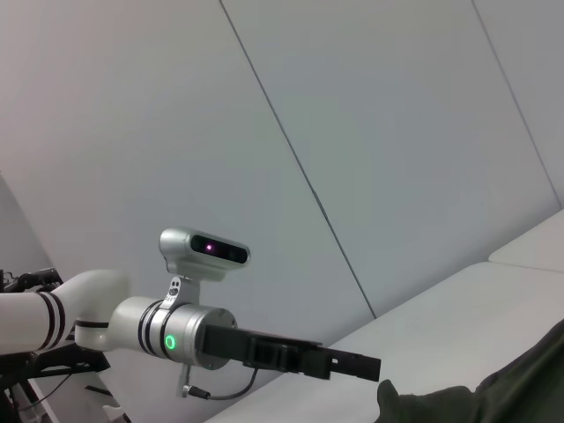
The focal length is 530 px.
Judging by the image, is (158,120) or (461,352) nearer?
(461,352)

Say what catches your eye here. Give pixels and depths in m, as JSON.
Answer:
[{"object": "pale panelled wall", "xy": [397, 132], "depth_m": 0.889}]

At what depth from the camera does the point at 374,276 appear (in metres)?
0.893

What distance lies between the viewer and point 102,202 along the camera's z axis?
79.9 centimetres

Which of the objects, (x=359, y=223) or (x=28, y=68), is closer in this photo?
(x=28, y=68)

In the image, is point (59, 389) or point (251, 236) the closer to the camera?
point (251, 236)

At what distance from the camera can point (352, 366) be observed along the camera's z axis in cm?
47.3

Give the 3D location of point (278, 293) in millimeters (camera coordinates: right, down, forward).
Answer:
(-14, 127, 861)

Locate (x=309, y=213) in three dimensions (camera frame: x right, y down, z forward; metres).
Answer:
(0.037, -0.002, 0.866)

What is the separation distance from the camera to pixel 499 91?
0.921m

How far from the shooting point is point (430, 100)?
89.7cm

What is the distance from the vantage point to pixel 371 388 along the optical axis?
65.4cm

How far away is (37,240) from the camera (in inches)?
31.37

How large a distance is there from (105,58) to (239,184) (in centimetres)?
26.7

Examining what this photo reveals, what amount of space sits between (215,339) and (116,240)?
374mm

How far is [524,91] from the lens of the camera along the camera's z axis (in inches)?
36.57

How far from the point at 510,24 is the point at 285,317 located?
62.4 cm

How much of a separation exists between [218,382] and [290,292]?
17.8 centimetres
